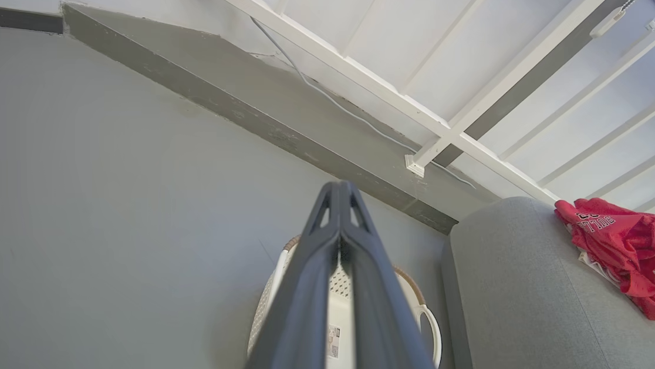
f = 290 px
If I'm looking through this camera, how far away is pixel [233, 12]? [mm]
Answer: ~800 mm.
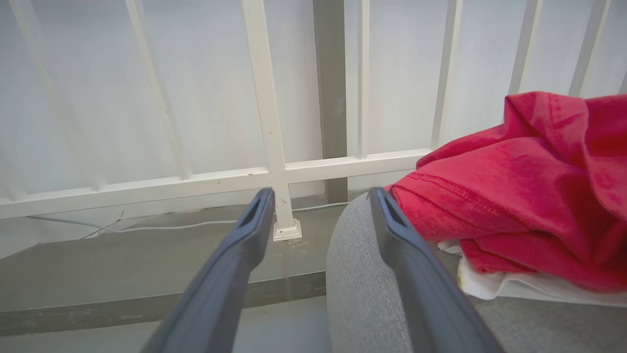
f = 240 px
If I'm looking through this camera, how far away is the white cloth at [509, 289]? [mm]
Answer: ~131 mm.
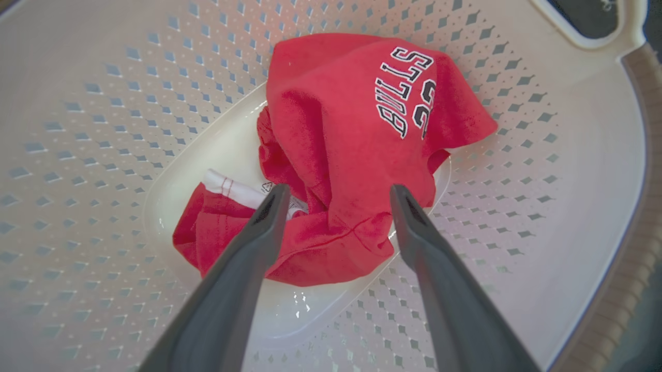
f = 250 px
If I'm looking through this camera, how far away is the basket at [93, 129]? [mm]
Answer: ~124 mm.
